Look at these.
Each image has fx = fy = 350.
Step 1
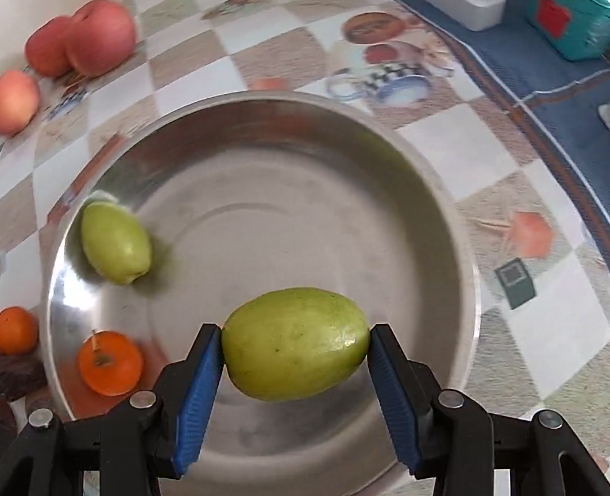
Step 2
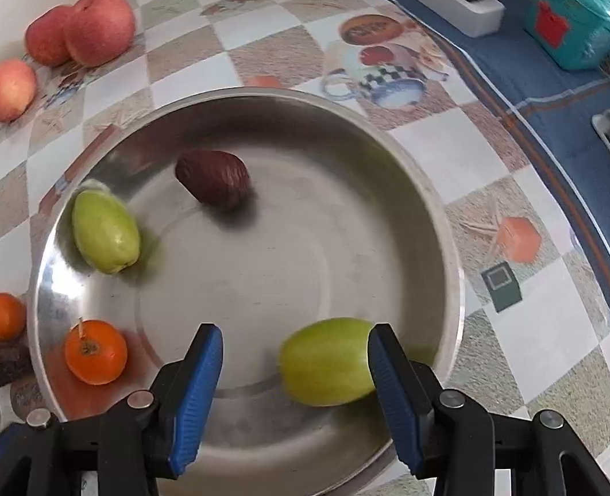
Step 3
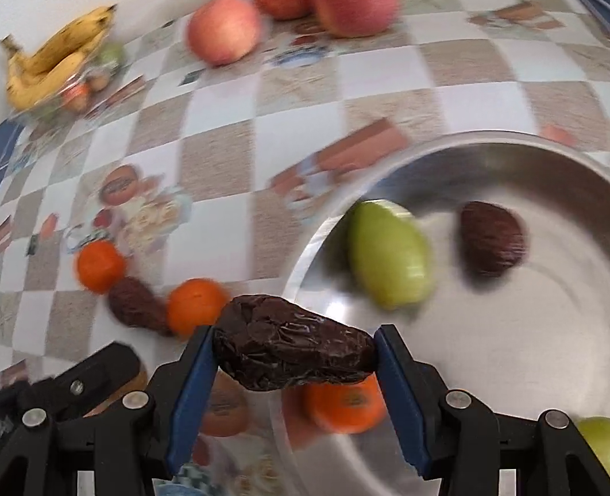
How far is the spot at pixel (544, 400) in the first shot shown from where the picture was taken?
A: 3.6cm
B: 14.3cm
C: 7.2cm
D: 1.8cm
B

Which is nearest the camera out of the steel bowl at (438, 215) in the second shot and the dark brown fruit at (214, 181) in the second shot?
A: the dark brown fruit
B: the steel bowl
B

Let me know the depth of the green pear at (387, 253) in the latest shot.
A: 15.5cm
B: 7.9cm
A

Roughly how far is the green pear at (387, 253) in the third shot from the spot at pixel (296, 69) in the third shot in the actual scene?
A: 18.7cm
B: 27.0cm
A

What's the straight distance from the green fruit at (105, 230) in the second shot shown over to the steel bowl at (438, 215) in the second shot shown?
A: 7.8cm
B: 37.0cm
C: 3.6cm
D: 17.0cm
D

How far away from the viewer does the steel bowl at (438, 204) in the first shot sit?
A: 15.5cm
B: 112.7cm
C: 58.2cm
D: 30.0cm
A

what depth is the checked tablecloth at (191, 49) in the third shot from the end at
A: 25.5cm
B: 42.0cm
A

